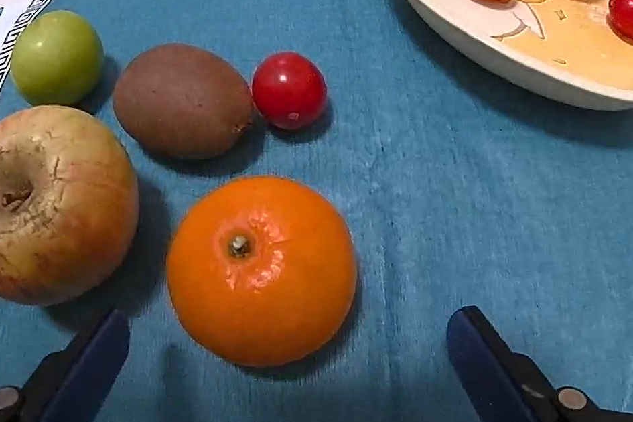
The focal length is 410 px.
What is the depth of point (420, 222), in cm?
14.6
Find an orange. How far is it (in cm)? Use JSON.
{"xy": [262, 270], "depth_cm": 10.2}
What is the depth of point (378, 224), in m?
0.148
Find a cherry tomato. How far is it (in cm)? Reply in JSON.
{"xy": [289, 88], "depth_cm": 15.1}
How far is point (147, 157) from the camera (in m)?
0.176
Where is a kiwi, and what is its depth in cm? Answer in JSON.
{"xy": [182, 99], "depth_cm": 14.6}
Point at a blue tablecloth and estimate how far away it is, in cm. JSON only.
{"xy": [486, 224], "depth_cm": 14.2}
